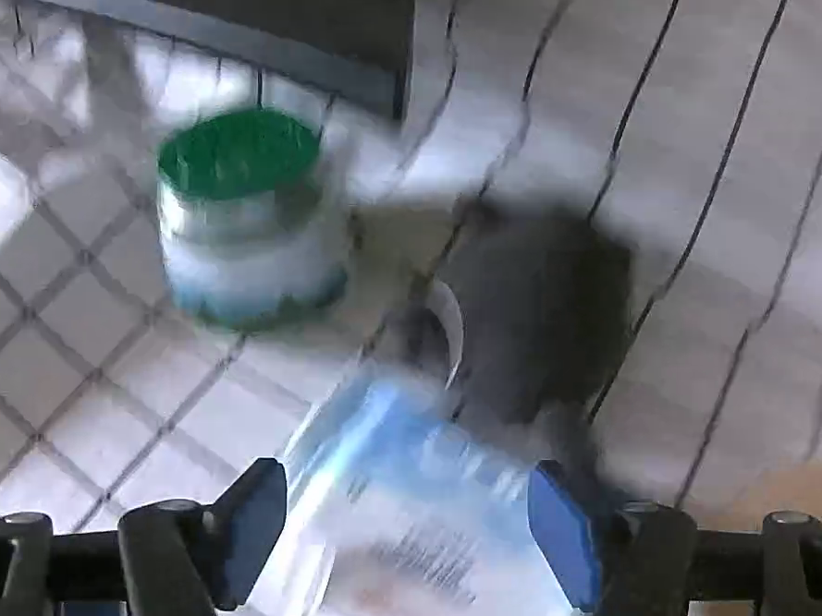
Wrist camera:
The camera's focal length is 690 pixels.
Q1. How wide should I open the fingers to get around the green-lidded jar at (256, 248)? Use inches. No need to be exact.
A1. It's about 3 inches across.

